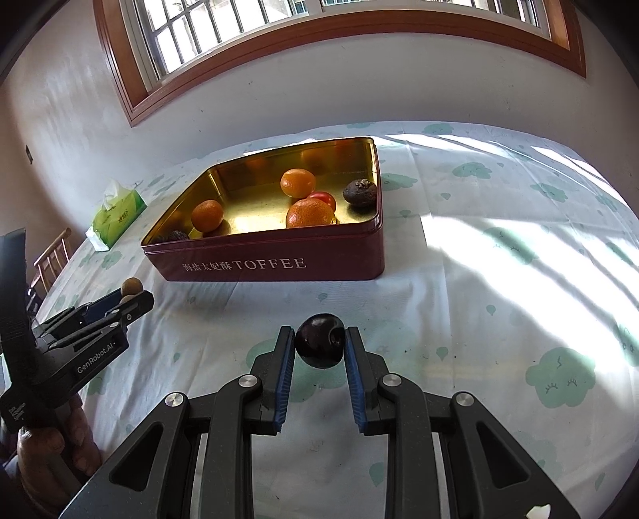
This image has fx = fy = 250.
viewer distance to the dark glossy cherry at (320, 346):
109 millimetres
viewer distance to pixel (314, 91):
506 millimetres
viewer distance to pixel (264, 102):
549 millimetres
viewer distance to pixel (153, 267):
260 millimetres
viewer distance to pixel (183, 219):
270 millimetres
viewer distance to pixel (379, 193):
166 millimetres
